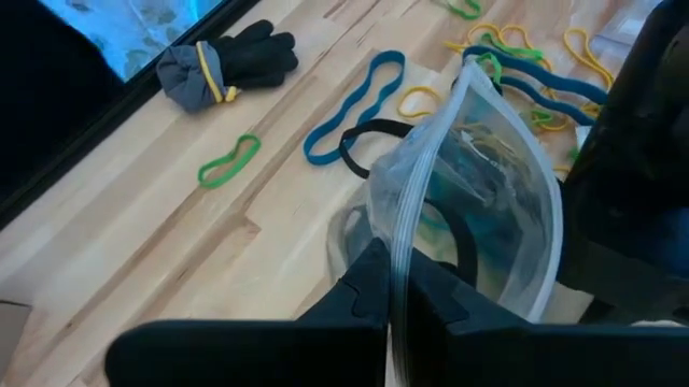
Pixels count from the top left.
What's the depth of the black glove at pixel 256,55 in this frame (metres)?
0.376
Let me know the depth of the blue strip at pixel 389,57. Report lengths in metres.
0.393
For a two-finger grasp, how wide is the black glove at pixel 256,55 (metres)?
0.086
how far away is the blue strip at pixel 389,57 from the black glove at pixel 256,55
Report lengths in metres.
0.147
